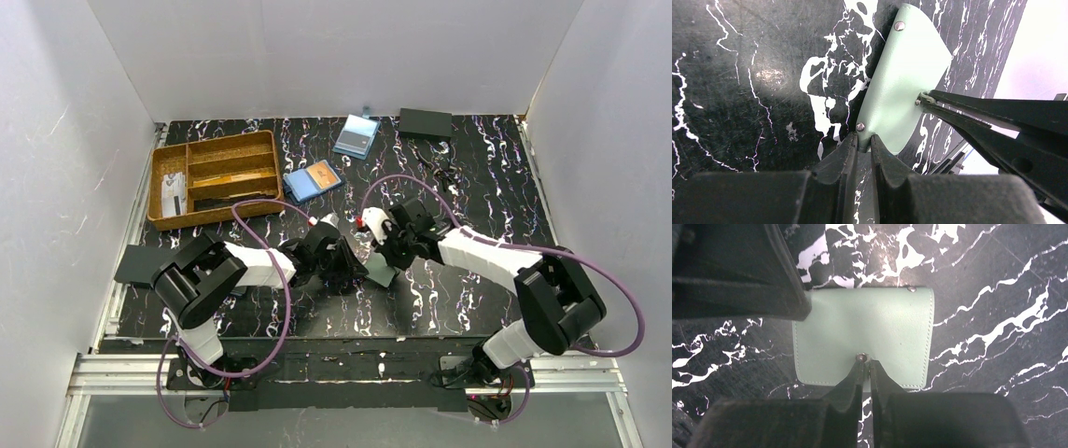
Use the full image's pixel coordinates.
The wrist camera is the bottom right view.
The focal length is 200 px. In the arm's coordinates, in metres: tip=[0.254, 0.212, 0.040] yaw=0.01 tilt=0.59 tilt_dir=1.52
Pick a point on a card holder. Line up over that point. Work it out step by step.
Card holder: pixel (872, 329)
Going straight down, the gripper lands at: (866, 351)
Offset right in the image ≈ 0.004 m
Offset up in the image ≈ 0.024 m
Image right, in the arm's axes = (cos(yaw), sin(yaw)) = (cos(0.01), sin(0.01)) = (1.000, 0.010)
Image up, in the arm's axes = (-sin(yaw), cos(yaw)) = (-0.010, 1.000)
Move = offset right × image right + offset up × image up = 0.004 × (1.000, 0.010) + 0.024 × (-0.010, 1.000) = (0.004, 0.024) m
Target = tip + move = (0.254, 0.212) + (0.004, 0.024) = (0.258, 0.236) m
Length of the move = √(0.004² + 0.024²) = 0.024 m
Lined up before moving (within 0.02 m)? 0.024 ≥ 0.02, so no
